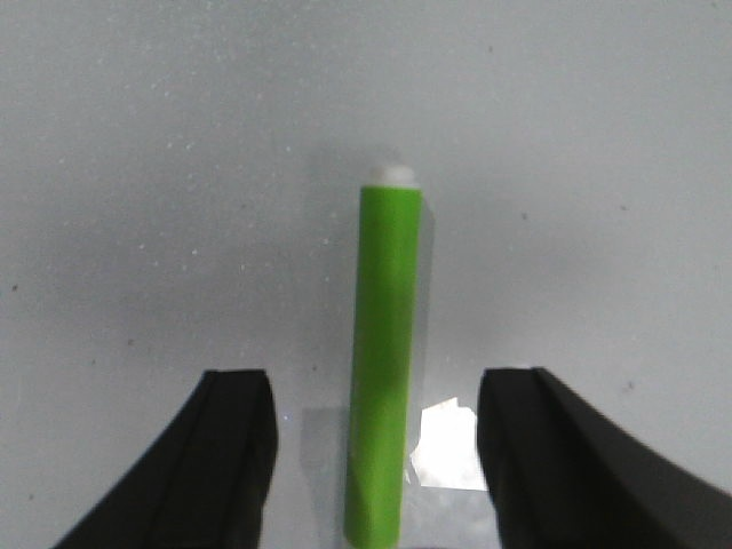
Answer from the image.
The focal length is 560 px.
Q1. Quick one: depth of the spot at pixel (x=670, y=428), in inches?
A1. 6.2

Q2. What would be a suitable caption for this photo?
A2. A green stick with a pale tip lies on a speckled grey surface between two black gripper fingers.

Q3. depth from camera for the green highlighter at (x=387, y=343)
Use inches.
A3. 5.7

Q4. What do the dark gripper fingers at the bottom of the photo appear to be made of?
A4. Black plastic or rubber

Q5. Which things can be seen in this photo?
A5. A green stick with a whitish end, a small white patch, two black gripper fingers and a speckled grey surface.

